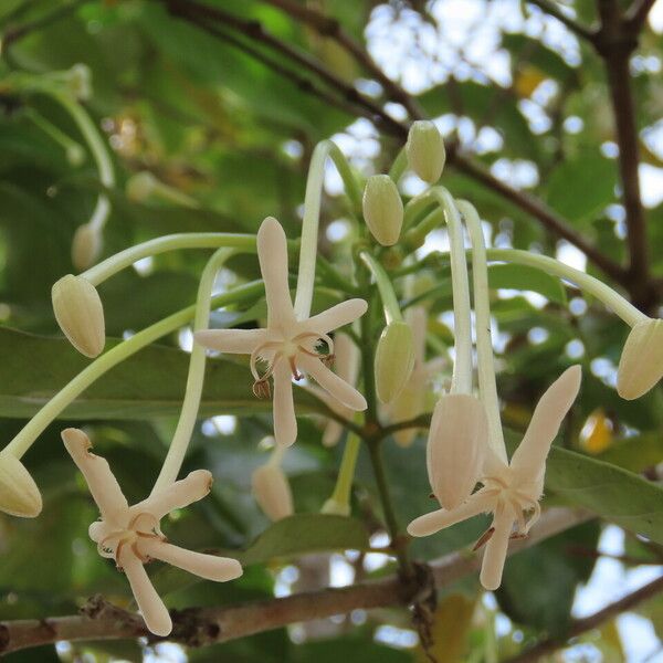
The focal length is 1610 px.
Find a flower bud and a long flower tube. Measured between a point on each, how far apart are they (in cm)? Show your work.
Flower bud: pixel (456, 448), depth ≈ 18.4 cm
Long flower tube: pixel (192, 377), depth ≈ 21.1 cm
Gap in the image plane ≈ 3.3 cm
Depth gap = 21.1 - 18.4 = 2.7 cm
Straight-line distance = sqrt(gap in the image plane^2 + depth gap^2) = sqrt(3.3^2 + 2.7^2) = 4.3 cm
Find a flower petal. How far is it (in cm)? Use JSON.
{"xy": [546, 423], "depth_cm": 19.0}
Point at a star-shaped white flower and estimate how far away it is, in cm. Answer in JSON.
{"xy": [288, 338], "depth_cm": 19.9}
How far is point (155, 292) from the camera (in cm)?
30.4
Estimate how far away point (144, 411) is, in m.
0.244
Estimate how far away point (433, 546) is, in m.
0.275
